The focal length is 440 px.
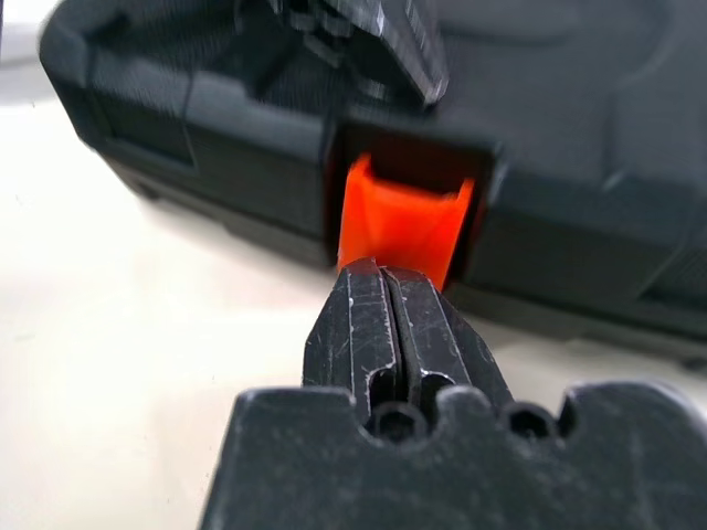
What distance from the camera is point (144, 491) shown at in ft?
0.38

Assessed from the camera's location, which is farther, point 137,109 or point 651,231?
point 137,109

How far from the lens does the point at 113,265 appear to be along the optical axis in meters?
0.16

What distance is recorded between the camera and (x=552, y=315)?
0.367ft

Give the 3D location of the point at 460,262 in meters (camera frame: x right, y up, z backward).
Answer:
(0.028, 0.001, -0.109)

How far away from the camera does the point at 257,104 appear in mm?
99

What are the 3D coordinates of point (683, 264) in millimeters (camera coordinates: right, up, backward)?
(68, 0, -88)

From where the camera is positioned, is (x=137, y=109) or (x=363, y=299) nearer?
(x=363, y=299)

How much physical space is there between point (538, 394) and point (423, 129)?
8.2cm

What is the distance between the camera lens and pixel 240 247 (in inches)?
6.14

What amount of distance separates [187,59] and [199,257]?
0.07 metres

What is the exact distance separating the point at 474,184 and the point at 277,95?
4.9 cm

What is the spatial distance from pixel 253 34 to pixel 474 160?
66 mm

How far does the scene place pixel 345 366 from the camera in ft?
0.21

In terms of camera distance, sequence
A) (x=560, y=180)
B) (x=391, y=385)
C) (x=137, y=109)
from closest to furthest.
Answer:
(x=391, y=385) → (x=560, y=180) → (x=137, y=109)

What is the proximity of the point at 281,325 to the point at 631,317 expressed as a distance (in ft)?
0.32

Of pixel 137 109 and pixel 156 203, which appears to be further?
pixel 156 203

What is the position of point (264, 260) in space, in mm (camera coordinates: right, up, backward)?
(-30, 2, -153)

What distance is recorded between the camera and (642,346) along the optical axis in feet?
0.39

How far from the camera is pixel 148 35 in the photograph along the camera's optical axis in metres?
0.11

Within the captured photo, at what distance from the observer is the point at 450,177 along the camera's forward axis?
0.10 m

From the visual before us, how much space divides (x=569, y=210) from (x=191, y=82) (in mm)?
89

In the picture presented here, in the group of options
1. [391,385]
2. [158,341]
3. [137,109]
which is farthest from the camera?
[158,341]
